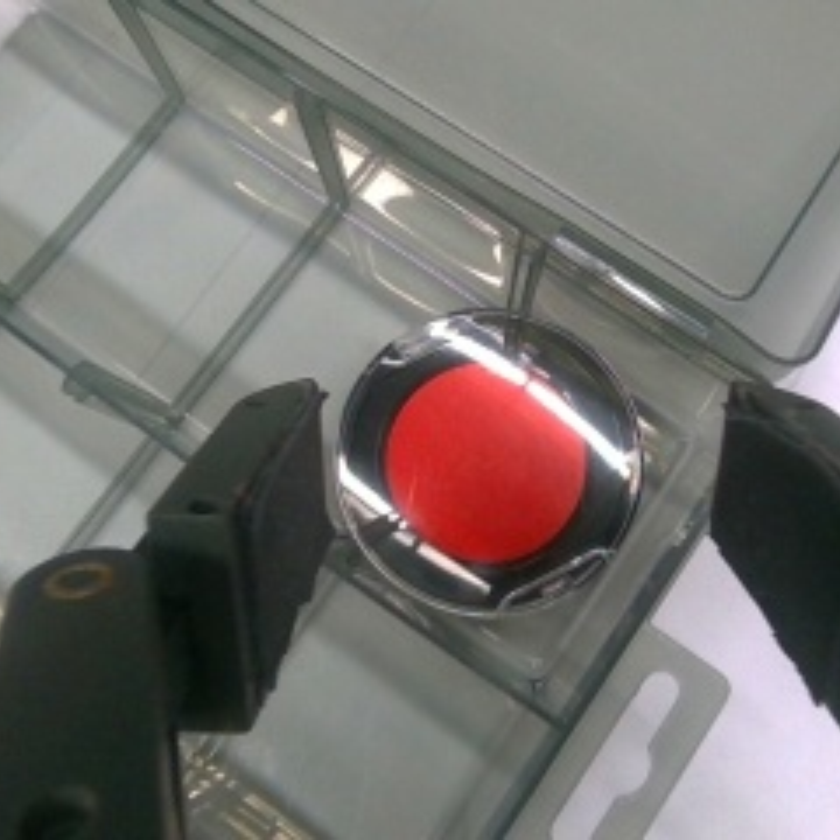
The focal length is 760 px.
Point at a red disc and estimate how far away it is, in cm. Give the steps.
Location: (484, 453)
Opposite edges: (421, 387), (544, 544)
Size in the image = √((544 - 421)² + (544 - 387)²) = 199 px
True size ≈ 3.9 cm
Distance from the camera = focal length · true size / size in the image = 760 · 3.9 / 199 = 14.9 cm
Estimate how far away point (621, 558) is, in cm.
15.9
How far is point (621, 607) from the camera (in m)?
0.157
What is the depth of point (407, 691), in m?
0.154
